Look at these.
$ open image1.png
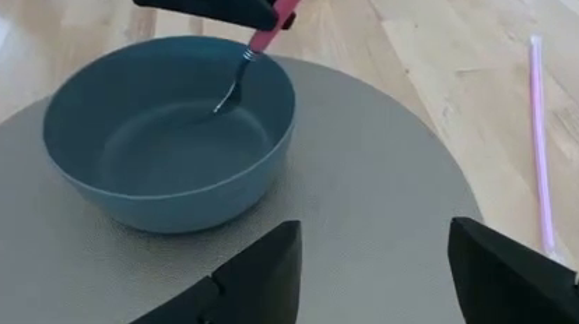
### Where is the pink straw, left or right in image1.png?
Right

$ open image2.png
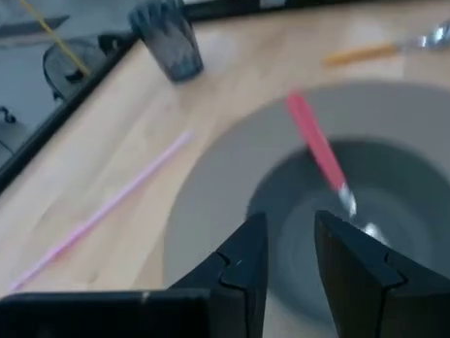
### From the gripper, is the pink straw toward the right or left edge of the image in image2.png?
Left

